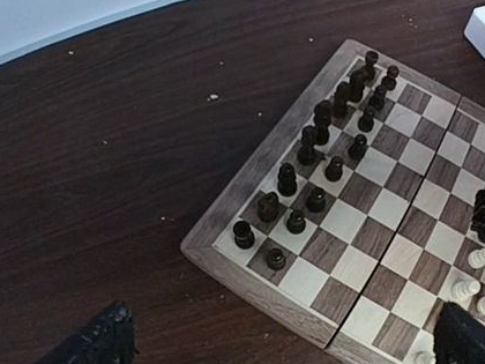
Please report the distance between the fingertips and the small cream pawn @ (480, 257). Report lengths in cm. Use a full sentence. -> From the fingertips, the distance to the small cream pawn @ (480, 257) comes to 26.4 cm.
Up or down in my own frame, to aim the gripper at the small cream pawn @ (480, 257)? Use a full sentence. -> To aim directly at the small cream pawn @ (480, 257), the end effector must shift, in its own frame, down.
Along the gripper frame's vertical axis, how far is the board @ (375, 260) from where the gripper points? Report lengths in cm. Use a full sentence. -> In the tool frame, the vertical correction needed to align with the board @ (375, 260) is 13.5 cm down.
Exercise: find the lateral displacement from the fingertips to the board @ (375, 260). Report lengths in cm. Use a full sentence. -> The side offset from the fingertips to the board @ (375, 260) works out to 7.4 cm to the right.
